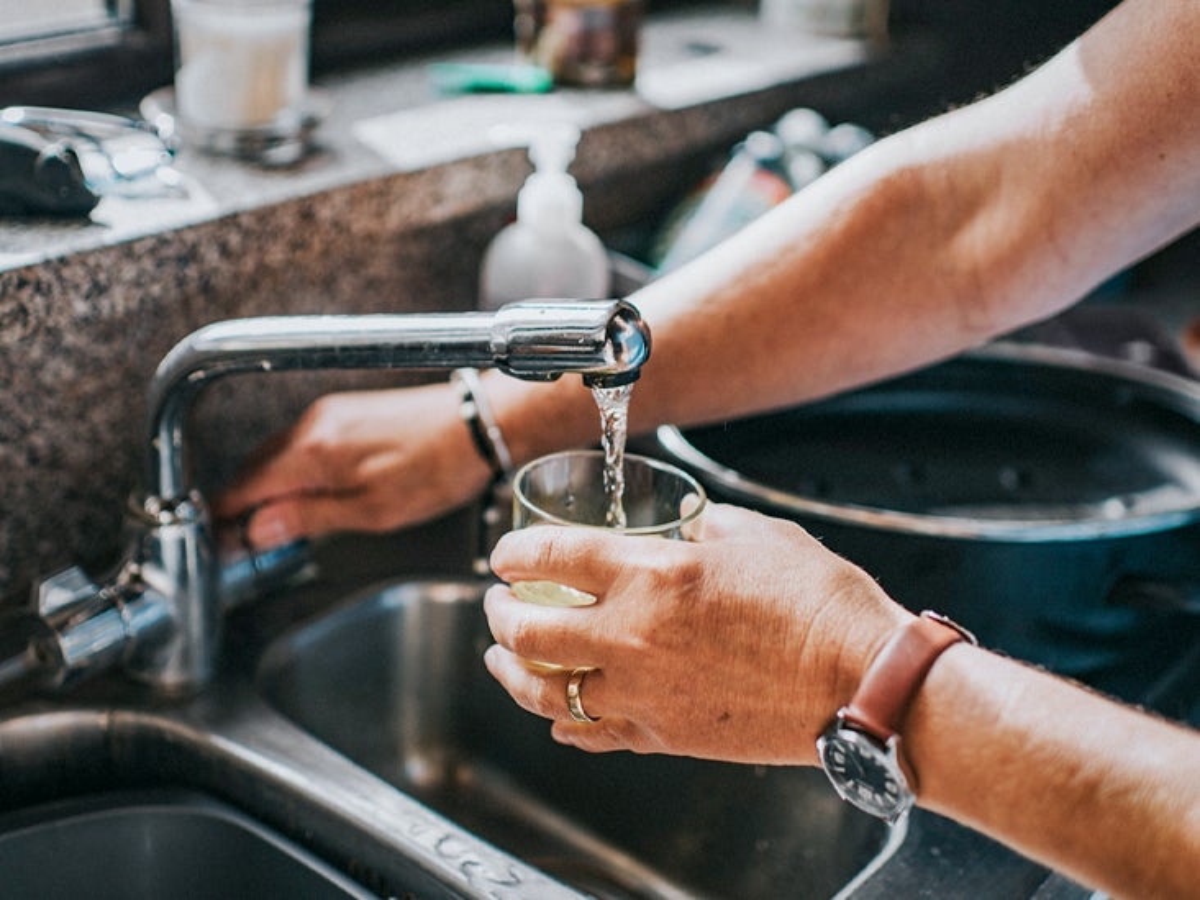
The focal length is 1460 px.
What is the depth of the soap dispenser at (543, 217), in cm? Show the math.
Edge pixels: (544, 124), (544, 299)
Real size ≈ 15.1 cm
Apparent size = 299 − 124 = 175 px
Depth = focal length × real size / apparent size = 1460 × 15.1 / 175 = 126.0 cm
